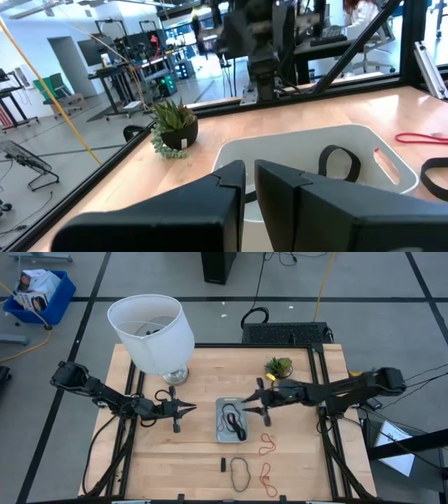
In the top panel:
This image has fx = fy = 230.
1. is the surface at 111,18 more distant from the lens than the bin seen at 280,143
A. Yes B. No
A
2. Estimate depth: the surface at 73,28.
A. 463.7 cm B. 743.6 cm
A
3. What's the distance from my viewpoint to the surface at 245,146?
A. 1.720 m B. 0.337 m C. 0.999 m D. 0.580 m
B
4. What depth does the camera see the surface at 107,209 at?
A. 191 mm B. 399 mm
B
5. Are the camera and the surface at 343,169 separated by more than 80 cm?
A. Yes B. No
B
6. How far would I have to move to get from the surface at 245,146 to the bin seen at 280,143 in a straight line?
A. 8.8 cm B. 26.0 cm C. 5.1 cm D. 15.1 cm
C
